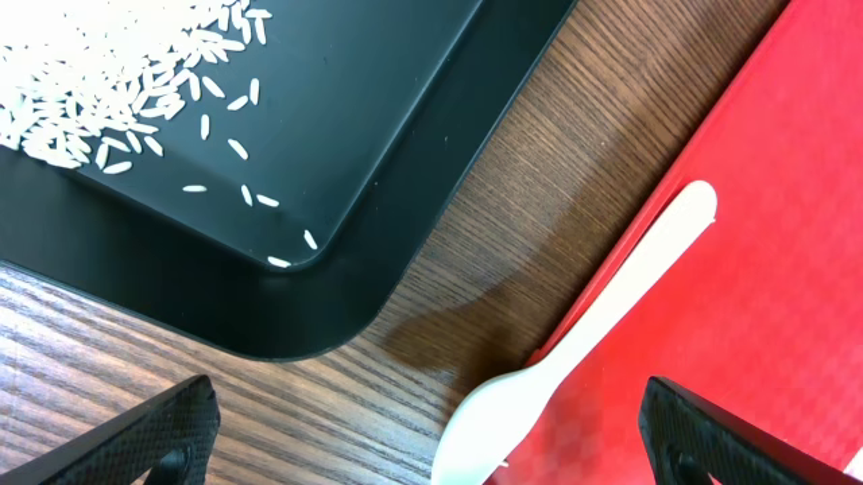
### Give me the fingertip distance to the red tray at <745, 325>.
roughly 19.7 centimeters

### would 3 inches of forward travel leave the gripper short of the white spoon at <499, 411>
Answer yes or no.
no

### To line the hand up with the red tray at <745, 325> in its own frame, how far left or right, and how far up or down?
The gripper should go 15.5 centimeters to the right and 5.9 centimeters down.

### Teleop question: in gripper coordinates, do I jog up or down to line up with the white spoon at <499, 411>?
It's down in the gripper's frame.

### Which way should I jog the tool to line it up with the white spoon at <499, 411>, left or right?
Right, no doubt.

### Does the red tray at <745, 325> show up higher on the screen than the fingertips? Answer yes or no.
Yes.

